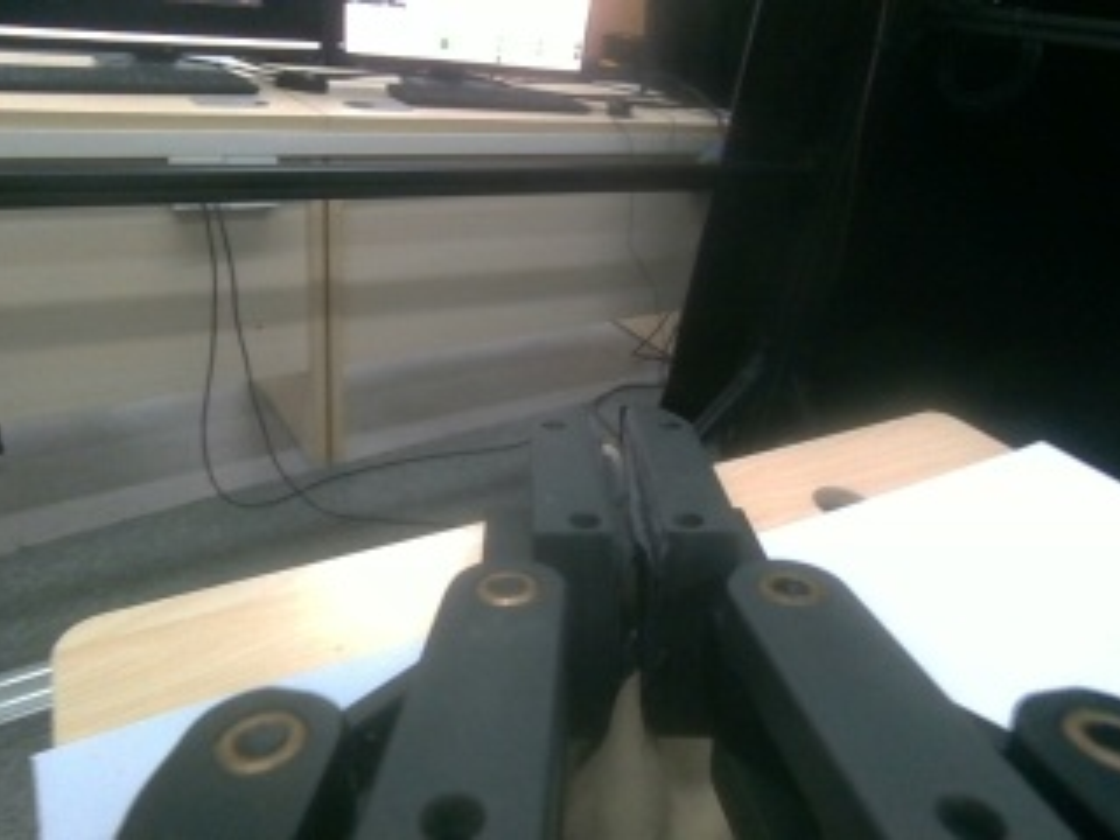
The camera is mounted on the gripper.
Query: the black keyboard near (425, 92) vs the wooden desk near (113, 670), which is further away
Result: That's the black keyboard.
